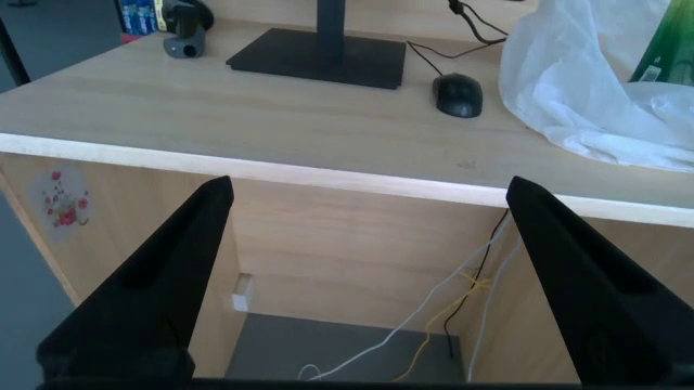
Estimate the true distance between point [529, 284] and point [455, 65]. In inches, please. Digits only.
19.9
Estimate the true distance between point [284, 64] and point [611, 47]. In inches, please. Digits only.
16.5
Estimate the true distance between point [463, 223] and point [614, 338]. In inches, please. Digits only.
32.7
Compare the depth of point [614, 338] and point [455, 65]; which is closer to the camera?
point [614, 338]
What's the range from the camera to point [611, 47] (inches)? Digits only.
17.8
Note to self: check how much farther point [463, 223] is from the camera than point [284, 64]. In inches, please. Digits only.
16.5
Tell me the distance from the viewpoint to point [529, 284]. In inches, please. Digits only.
29.9
